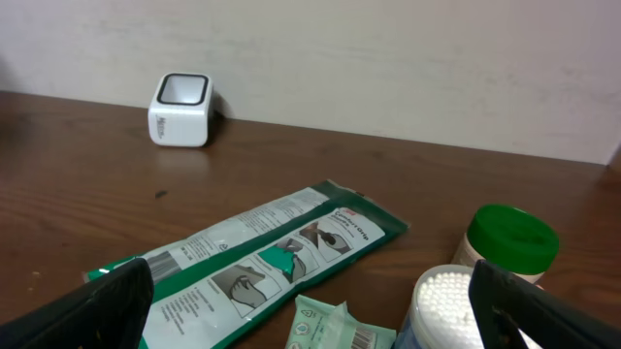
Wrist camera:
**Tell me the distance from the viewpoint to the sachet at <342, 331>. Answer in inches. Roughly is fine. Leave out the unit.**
9

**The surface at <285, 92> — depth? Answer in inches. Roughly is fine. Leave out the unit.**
23

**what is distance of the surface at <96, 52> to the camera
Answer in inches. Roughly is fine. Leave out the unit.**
23

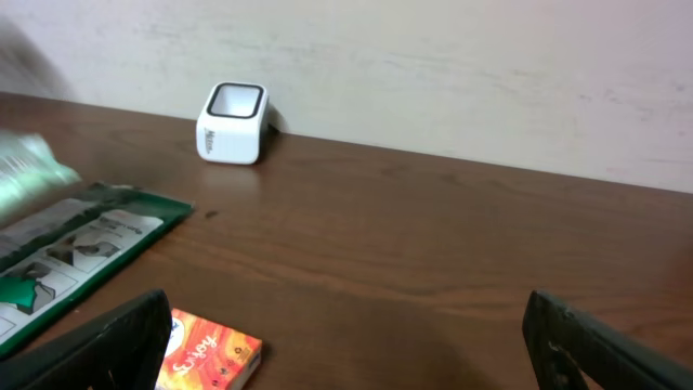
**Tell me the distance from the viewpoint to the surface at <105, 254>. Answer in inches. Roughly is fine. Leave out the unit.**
12

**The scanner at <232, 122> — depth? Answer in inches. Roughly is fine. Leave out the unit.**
19

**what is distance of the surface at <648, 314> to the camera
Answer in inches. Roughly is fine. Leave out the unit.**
13

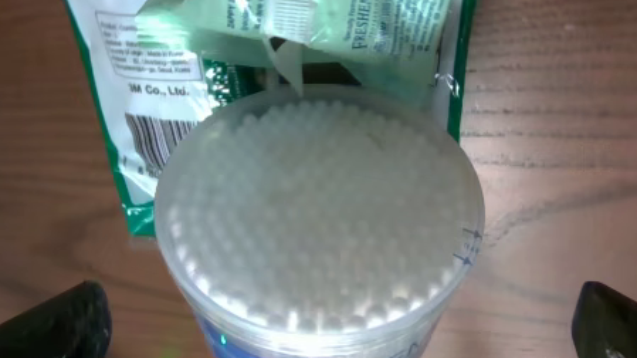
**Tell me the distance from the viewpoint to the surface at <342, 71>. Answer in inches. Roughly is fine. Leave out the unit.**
5

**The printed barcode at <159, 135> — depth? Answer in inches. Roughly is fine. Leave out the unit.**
7

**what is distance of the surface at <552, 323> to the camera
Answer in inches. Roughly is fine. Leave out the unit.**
8

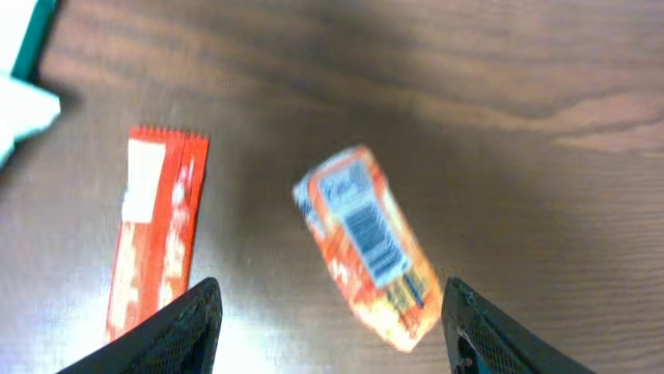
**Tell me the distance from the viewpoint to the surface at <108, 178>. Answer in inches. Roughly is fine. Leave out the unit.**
6

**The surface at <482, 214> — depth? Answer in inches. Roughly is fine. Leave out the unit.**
8

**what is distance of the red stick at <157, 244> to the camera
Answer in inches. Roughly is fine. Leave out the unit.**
6

